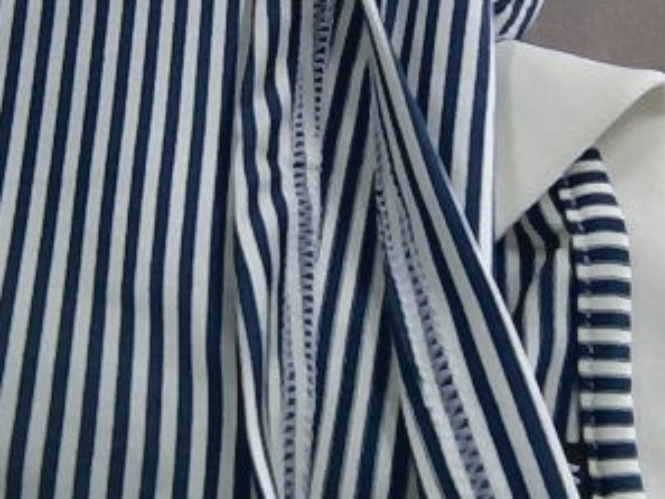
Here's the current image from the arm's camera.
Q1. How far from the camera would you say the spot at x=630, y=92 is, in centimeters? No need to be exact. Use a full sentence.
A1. Looking through the camera, the spot at x=630, y=92 is about 23 centimeters away.

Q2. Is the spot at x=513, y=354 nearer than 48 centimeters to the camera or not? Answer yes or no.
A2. Yes.

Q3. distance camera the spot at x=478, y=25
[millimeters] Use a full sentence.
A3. From the lens, the spot at x=478, y=25 is about 227 millimeters away.

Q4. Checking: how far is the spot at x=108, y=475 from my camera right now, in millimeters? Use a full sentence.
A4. The spot at x=108, y=475 lies at roughly 192 millimeters from the camera.

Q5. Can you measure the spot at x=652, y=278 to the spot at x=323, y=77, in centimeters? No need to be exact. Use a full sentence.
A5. As the crow flies, the spot at x=652, y=278 to the spot at x=323, y=77 is 8 centimeters.

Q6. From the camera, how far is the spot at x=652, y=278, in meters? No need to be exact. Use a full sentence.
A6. The camera sees the spot at x=652, y=278 at a depth of 0.22 meters.

